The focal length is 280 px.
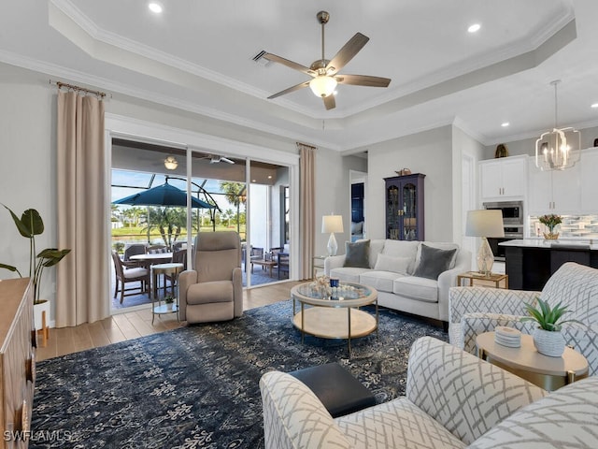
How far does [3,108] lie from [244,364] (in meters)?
3.68

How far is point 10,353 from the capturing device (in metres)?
1.07

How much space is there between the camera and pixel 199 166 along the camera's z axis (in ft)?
15.2

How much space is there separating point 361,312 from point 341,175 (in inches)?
157

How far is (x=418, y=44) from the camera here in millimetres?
3256

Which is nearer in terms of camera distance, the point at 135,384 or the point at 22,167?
the point at 135,384

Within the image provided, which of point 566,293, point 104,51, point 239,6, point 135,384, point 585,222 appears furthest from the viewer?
point 585,222

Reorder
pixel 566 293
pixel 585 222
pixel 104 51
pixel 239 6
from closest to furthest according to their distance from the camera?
pixel 566 293
pixel 239 6
pixel 104 51
pixel 585 222

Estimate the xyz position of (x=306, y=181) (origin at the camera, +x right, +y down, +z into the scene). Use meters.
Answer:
(0.14, -0.88, 5.84)

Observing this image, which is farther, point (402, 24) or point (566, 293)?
point (402, 24)

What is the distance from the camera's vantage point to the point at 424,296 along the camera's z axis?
3.23m

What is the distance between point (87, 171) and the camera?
11.3 feet

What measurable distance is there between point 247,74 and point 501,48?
3134 mm

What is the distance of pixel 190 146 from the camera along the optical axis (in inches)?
173

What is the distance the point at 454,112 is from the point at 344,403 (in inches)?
186

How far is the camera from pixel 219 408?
185 centimetres

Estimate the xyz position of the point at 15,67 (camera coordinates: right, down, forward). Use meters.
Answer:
(-3.07, -1.70, 3.07)

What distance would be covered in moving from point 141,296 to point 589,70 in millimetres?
6627

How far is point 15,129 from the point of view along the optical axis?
3.08 metres

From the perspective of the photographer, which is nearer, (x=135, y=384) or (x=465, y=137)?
(x=135, y=384)

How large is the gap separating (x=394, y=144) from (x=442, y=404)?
525cm

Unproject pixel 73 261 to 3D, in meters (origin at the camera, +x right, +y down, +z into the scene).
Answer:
(-2.64, 0.43, 3.31)

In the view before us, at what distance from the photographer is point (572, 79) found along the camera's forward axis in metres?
3.56
